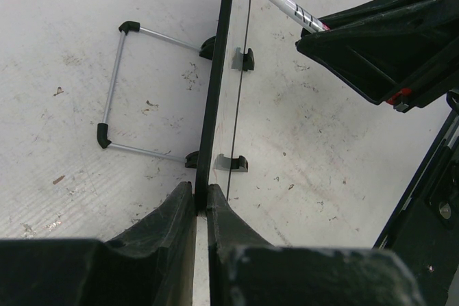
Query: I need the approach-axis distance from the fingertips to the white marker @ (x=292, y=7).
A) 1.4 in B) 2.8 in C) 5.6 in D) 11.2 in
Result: C
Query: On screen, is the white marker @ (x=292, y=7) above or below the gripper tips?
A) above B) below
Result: A
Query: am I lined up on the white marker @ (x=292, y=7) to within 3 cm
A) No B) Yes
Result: A
